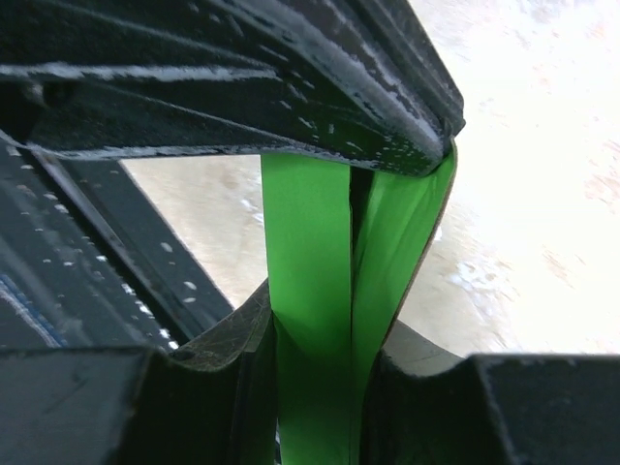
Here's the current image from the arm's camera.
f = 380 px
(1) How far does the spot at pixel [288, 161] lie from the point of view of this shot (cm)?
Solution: about 8cm
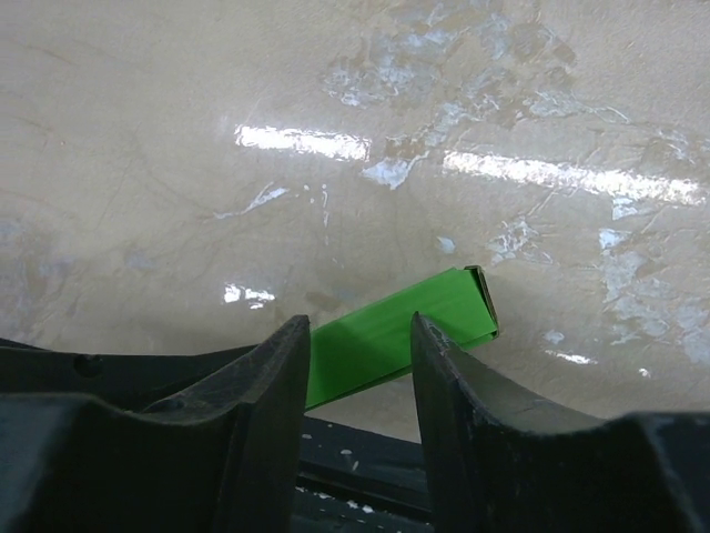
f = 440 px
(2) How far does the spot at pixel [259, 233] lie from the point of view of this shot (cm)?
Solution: about 24cm
